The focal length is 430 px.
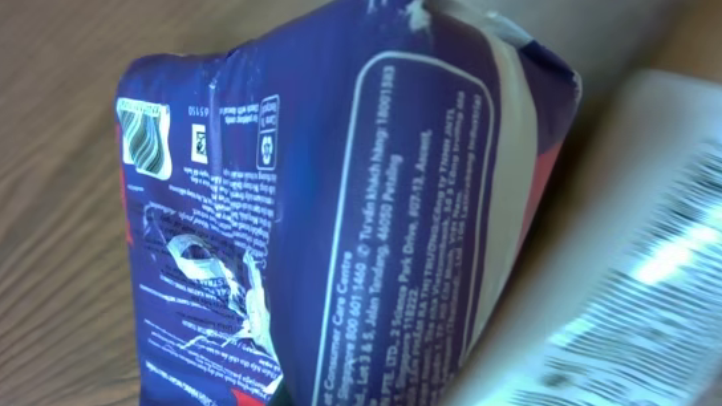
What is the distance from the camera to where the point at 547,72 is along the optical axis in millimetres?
76

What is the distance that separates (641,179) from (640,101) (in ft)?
0.06

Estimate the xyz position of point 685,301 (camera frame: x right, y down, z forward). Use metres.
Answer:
(0.073, 0.022, 0.098)

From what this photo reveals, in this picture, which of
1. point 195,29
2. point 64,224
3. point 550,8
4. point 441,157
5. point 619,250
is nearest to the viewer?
point 441,157

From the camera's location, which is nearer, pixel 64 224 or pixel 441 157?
pixel 441 157

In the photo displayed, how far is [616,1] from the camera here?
129 mm

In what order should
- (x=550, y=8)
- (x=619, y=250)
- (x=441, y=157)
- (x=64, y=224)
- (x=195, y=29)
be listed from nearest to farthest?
(x=441, y=157) → (x=619, y=250) → (x=550, y=8) → (x=195, y=29) → (x=64, y=224)

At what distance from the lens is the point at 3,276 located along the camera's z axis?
239 millimetres

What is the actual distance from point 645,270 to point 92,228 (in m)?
0.23

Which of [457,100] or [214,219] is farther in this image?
[214,219]

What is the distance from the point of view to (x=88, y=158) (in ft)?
0.66

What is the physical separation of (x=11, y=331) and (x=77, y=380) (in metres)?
0.05

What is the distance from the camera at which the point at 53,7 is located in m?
0.18

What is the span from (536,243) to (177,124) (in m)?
0.10

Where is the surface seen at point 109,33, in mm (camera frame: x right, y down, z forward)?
(-107, -72, 180)

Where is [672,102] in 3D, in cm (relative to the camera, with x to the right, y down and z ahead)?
(6.8, -2.2, 9.6)

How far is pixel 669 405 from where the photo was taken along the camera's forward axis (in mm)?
107

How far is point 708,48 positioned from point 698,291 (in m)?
0.05

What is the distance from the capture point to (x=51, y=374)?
24.8cm

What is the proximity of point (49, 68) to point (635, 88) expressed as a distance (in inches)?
9.03

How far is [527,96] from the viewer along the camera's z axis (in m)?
0.07

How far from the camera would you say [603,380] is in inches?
4.24

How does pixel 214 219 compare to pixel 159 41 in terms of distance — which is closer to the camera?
pixel 214 219
